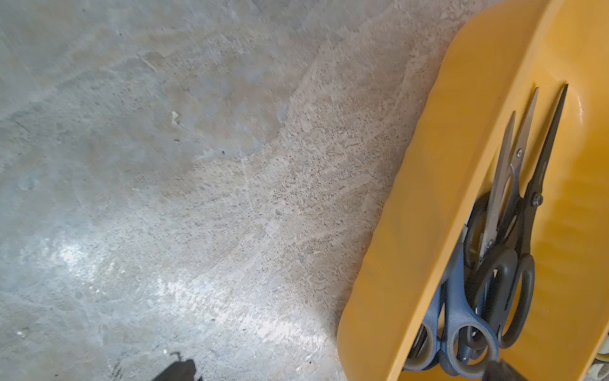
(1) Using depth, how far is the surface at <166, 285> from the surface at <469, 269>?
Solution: about 17.2 cm
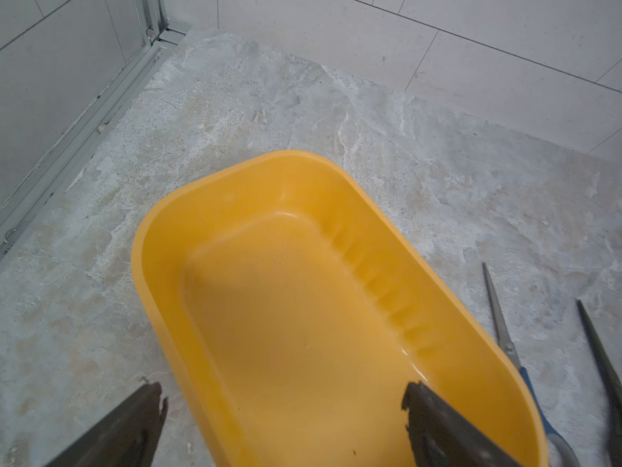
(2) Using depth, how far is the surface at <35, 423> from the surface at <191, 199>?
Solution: about 15.3 cm
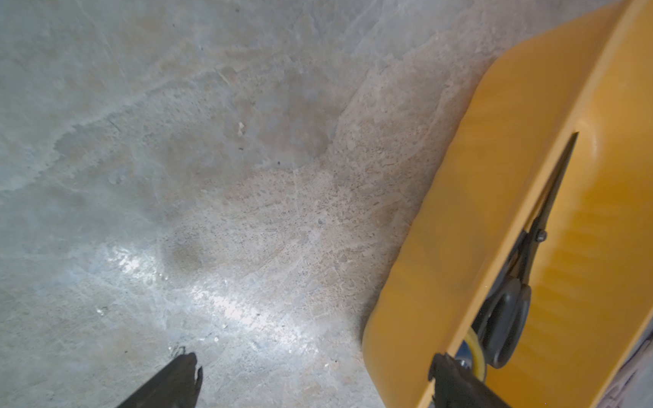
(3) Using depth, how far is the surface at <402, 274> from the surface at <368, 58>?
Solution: about 10.8 cm
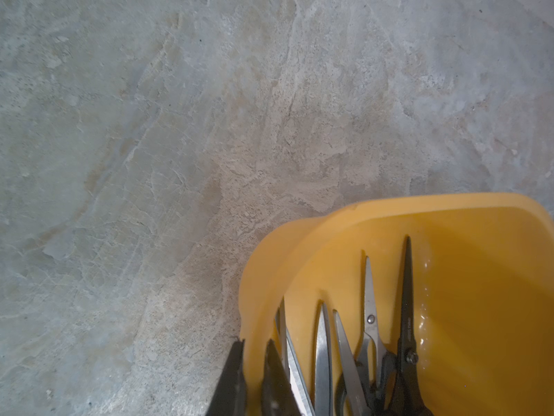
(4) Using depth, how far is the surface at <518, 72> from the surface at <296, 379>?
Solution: about 36.5 cm
